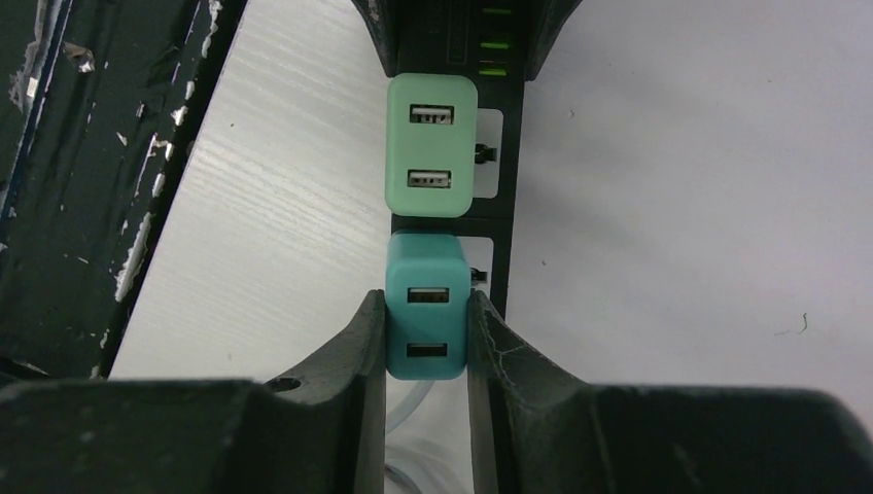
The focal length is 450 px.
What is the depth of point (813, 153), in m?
0.207
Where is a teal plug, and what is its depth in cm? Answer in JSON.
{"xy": [426, 266], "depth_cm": 12.9}
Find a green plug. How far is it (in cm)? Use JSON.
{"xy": [433, 145], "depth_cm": 12.6}
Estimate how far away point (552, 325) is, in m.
0.221
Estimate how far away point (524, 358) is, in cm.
8.9
